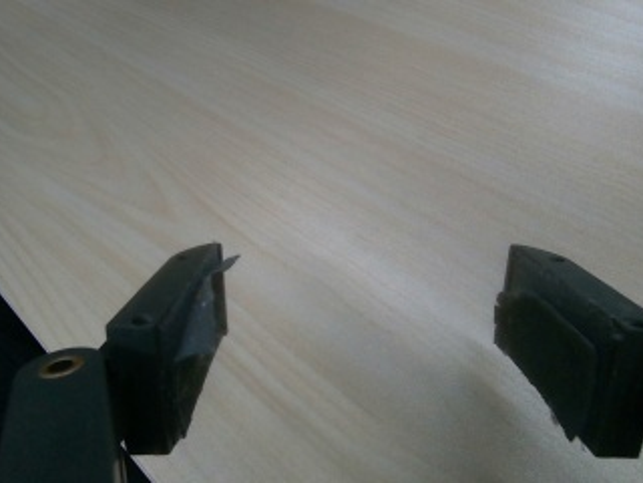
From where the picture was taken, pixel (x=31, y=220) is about 18.3 cm away.
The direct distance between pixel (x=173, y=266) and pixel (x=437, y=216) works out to 9.6 cm.
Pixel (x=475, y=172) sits 15.8 cm from the camera.
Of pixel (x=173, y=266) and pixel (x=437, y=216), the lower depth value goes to pixel (x=173, y=266).
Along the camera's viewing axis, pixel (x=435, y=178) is 16.0 cm out.
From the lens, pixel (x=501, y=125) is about 16.5 cm away.
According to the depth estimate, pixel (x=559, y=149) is 15.6 cm from the camera.
